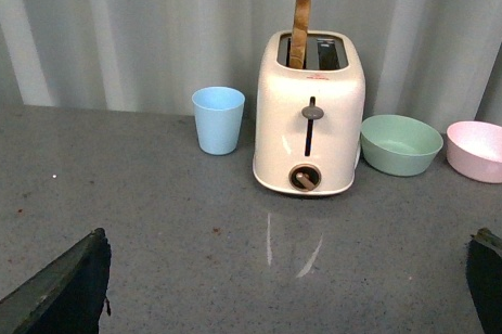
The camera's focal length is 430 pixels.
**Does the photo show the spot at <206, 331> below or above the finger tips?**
below

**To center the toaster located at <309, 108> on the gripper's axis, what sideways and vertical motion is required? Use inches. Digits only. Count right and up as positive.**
(2.3, -5.0)

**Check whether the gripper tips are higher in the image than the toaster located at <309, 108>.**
no

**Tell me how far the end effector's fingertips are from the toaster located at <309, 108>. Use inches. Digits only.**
15.2

